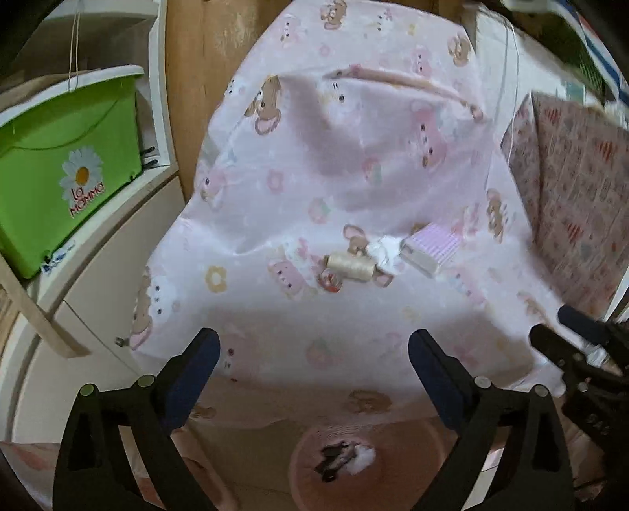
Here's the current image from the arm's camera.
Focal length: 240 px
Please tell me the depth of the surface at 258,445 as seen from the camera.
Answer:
Estimated at 428 mm.
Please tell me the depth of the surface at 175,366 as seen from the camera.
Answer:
Estimated at 70 mm.
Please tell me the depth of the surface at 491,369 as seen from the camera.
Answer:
Estimated at 167 mm.
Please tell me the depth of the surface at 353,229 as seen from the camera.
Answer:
Estimated at 302 mm.
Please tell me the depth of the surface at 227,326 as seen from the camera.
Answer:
Estimated at 205 mm.
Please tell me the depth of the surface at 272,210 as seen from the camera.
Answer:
Estimated at 269 mm.
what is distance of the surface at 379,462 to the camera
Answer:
The surface at 379,462 sits about 395 mm away.
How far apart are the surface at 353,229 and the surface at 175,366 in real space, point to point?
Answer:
I'd say 265 mm.
